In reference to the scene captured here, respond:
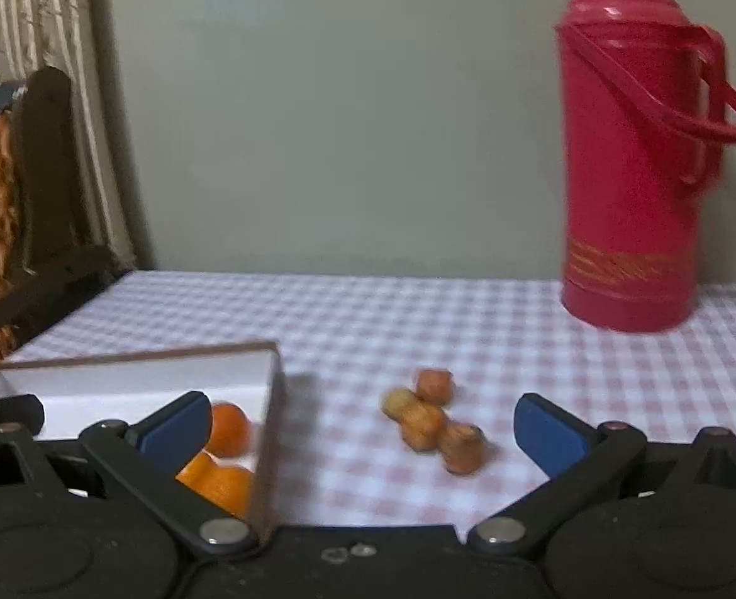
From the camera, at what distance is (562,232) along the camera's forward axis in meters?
0.531

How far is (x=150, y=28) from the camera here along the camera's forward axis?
24.07 inches

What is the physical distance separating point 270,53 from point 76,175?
42.6 cm

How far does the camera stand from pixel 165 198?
2.414 ft

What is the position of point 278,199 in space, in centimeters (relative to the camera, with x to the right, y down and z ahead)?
(-12.9, -14.4, 65.6)

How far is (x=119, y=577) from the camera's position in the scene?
43 millimetres

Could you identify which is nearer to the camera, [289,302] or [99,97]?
[289,302]

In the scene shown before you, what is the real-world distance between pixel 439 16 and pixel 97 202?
0.647m

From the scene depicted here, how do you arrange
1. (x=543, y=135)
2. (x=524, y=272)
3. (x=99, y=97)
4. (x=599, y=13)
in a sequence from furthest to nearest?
1. (x=99, y=97)
2. (x=524, y=272)
3. (x=543, y=135)
4. (x=599, y=13)

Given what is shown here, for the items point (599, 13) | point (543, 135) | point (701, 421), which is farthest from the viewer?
point (543, 135)

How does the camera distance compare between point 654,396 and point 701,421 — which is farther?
point 654,396

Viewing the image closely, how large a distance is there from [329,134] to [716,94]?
1.519 feet

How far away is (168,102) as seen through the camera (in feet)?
2.154

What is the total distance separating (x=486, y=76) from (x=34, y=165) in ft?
2.325

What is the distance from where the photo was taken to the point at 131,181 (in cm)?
74.8

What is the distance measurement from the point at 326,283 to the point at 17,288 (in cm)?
47.3

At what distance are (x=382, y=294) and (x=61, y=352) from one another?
1.376 feet

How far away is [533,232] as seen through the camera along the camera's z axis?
1.790 feet

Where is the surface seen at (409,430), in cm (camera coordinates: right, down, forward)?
(2.9, 9.0, 31.2)

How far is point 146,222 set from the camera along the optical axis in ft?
2.536

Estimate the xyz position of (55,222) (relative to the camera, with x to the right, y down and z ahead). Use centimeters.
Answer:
(-53.9, -12.8, 67.0)

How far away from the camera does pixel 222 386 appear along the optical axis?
0.400m

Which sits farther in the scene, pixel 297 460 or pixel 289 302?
pixel 289 302
